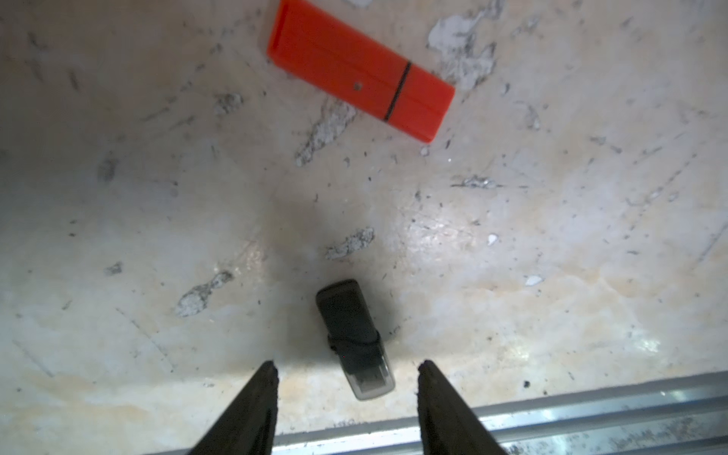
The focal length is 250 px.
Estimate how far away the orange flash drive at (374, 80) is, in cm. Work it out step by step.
True size ~ 5.5 cm
Edges: (274, 23), (442, 120)
Size in pixels = sqrt((442 - 274)**2 + (120 - 23)**2) = 194 px
Distance = focal length * true size / size in pixels = 250 * 5.5 / 194 = 7.1 cm
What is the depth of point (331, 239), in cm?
9.7
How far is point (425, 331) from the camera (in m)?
0.113
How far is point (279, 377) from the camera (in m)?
0.116
